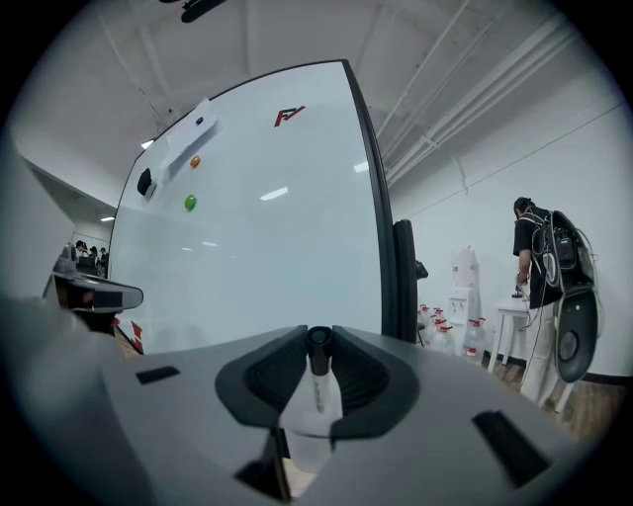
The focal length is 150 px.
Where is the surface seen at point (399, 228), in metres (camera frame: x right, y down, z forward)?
(0.093, -0.028, 0.161)

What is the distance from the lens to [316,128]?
0.216 m

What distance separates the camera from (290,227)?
0.642ft

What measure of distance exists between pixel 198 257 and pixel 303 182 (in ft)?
0.711

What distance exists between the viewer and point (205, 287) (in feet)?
0.678

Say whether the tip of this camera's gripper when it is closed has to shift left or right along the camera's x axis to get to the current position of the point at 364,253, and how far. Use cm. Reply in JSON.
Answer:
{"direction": "right", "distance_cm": 6.2}

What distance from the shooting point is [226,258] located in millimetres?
206

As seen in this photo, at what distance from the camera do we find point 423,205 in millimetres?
2250

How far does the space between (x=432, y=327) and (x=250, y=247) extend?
207.7 cm

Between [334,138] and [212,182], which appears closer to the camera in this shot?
[334,138]

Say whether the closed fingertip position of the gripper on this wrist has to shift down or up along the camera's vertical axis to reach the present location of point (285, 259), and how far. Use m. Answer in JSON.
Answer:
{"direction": "up", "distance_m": 0.044}

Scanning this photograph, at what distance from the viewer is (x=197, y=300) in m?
0.206

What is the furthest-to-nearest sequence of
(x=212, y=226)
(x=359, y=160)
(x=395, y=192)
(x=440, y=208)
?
1. (x=395, y=192)
2. (x=440, y=208)
3. (x=212, y=226)
4. (x=359, y=160)

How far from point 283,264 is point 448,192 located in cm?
275.5

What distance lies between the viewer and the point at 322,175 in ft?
0.655

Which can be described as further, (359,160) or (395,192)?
(395,192)

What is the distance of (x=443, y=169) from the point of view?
1823 millimetres

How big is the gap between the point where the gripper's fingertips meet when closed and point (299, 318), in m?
0.078

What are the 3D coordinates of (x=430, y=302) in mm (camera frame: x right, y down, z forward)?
(1724, 781, 1928)

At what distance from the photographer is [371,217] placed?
0.180m

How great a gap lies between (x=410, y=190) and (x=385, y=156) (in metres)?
0.821

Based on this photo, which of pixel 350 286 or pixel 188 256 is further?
pixel 188 256

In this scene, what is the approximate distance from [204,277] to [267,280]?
0.403 ft

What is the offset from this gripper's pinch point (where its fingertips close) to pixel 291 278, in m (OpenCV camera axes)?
(-0.028, -0.020, 0.079)

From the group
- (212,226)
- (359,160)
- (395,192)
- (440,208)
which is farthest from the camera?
(395,192)

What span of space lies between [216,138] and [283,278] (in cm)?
37.7

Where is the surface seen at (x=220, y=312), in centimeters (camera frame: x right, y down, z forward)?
(-15.2, 9.3, 19.6)
